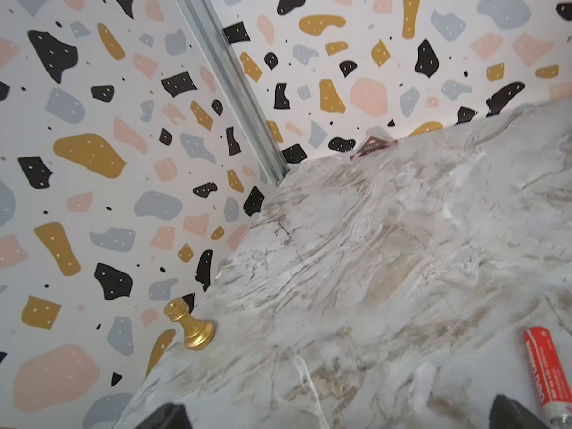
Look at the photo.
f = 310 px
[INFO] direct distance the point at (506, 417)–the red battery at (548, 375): 0.10 metres
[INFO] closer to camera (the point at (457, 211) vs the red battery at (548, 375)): the red battery at (548, 375)
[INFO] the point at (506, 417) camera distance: 0.07 metres
